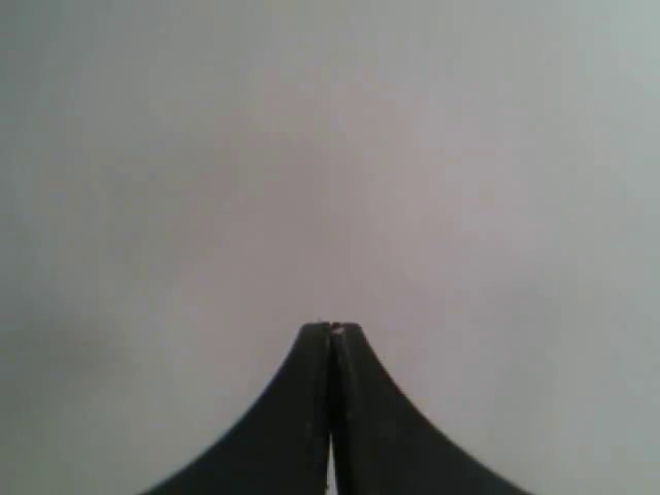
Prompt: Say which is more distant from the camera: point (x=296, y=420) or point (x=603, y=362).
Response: point (x=603, y=362)

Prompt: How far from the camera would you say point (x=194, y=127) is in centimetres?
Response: Point (x=194, y=127) sits about 40.3 cm away.

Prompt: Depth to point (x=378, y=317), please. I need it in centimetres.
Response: Somewhere near 41.1 cm.

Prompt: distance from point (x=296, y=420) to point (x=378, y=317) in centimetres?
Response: approx 34.1 cm

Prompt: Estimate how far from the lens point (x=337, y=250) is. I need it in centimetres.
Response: It's about 40.9 cm away.

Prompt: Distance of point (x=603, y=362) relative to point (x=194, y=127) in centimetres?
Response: Approximately 37.7 cm.

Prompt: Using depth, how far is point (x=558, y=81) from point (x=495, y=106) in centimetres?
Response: Around 5.2 cm.

